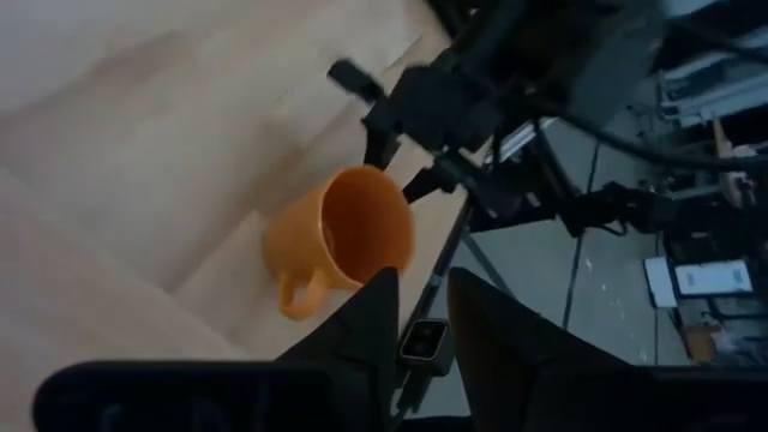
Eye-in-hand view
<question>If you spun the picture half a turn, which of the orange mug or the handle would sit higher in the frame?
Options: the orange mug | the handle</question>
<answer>the handle</answer>
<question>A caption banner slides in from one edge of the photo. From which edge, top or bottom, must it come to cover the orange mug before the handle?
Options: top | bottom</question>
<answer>top</answer>
